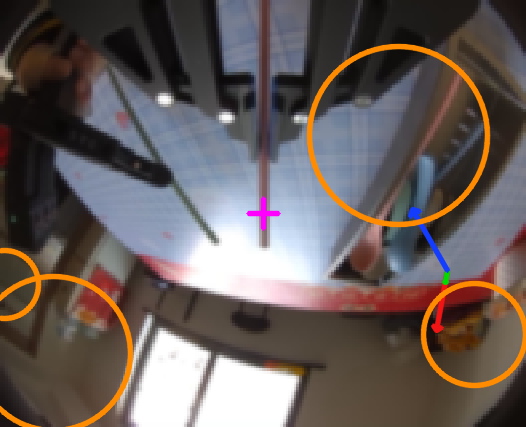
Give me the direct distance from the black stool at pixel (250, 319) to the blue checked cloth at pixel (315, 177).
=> approx. 118.6 centimeters
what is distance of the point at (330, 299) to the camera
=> approx. 41.9 centimeters
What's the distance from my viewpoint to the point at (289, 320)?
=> approx. 112.2 centimeters
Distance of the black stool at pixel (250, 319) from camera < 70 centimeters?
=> no
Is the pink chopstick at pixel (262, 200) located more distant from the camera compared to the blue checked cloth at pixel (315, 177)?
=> no
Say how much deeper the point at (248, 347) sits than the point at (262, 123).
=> approx. 96.1 centimeters
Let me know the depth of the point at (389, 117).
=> approx. 11.7 centimeters
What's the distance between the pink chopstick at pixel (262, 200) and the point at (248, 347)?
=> approx. 128.4 centimeters
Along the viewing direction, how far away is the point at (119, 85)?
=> approx. 13.9 centimeters
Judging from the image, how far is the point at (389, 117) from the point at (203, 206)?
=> approx. 23.2 centimeters
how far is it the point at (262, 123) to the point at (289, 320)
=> approx. 126.9 centimeters
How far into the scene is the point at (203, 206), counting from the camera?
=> approx. 26.0 centimeters
